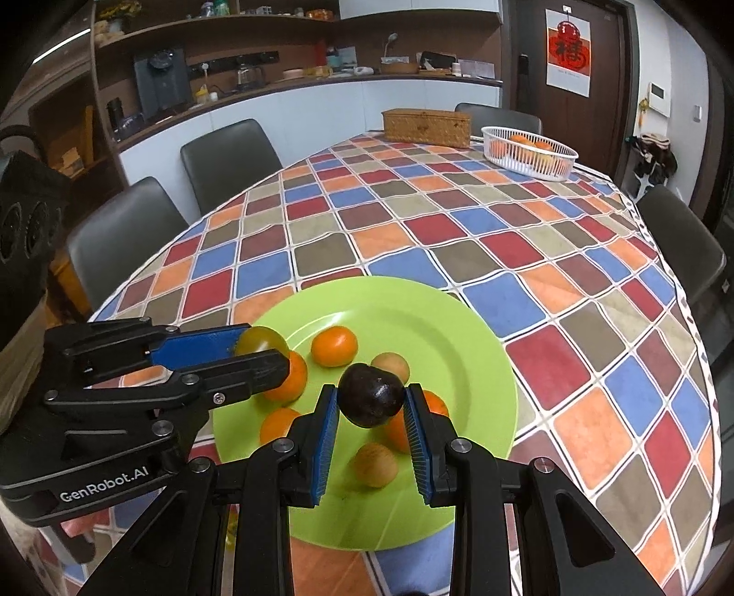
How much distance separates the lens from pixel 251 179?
2.976 feet

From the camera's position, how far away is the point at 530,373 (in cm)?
20.1

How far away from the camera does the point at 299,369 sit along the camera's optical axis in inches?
7.34

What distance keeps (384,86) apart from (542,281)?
181.7cm

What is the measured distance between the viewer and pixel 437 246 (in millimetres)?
323

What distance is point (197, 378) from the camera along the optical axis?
8.6cm

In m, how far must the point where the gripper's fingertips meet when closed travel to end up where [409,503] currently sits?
0.074

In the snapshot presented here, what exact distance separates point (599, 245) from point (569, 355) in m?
0.253

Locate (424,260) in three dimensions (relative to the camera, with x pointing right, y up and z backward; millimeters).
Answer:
(58, 61, -305)

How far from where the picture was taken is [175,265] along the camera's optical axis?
0.359 m

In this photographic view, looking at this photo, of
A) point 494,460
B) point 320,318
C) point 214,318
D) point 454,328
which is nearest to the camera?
point 494,460

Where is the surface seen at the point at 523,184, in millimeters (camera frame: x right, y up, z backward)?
(307, 265, -470)

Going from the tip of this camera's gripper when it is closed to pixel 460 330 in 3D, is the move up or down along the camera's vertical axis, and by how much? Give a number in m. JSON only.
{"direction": "up", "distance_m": 0.025}

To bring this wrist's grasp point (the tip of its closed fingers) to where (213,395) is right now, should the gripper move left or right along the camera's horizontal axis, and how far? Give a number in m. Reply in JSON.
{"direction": "left", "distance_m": 0.059}

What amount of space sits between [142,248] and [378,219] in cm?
70.0

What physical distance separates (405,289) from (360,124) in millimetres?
1802

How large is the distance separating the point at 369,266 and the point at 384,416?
0.217 metres

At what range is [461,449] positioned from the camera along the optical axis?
2.89 inches

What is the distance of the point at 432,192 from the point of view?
17.16 inches

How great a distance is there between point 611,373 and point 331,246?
1.109ft

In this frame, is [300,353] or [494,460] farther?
[300,353]

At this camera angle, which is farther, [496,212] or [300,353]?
[496,212]

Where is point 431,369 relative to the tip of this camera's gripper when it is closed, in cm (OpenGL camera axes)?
(4.4, -0.4, -7.8)

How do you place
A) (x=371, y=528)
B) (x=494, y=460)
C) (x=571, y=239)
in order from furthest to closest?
(x=571, y=239) → (x=371, y=528) → (x=494, y=460)

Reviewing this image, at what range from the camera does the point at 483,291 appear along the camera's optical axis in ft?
0.877

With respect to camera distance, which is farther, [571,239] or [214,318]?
[571,239]

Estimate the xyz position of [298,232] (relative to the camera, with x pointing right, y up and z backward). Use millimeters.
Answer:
(-101, 115, -370)
